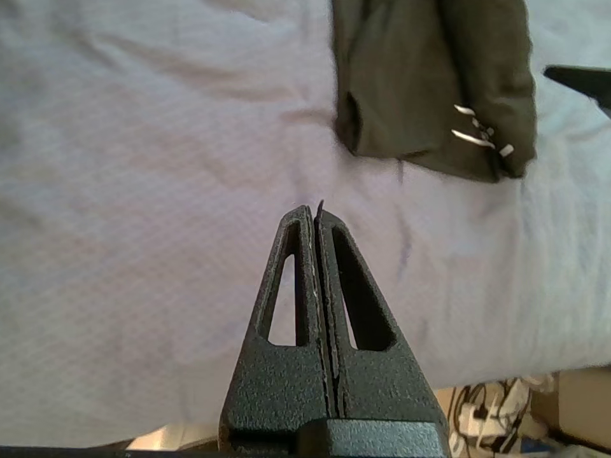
[request] whats closer to the camera pixel x=55, y=97 or pixel x=417, y=91
[reply] pixel x=55, y=97
[request] Has pixel x=69, y=105 got more than 15 centimeters of space between it and the camera?
[reply] yes
[request] What's the camera's distance to pixel x=282, y=353?
[reply] 8.3 centimeters
[request] Now find how far pixel x=55, y=97 is from pixel x=83, y=63.
[reply] 2.7 centimeters
[request] Which one is farther, camera-wise: pixel x=464, y=140 or pixel x=83, y=63?
[reply] pixel x=464, y=140
[request] I want to know how far pixel x=417, y=91 is from pixel x=69, y=105.
[reply] 30.0 centimeters
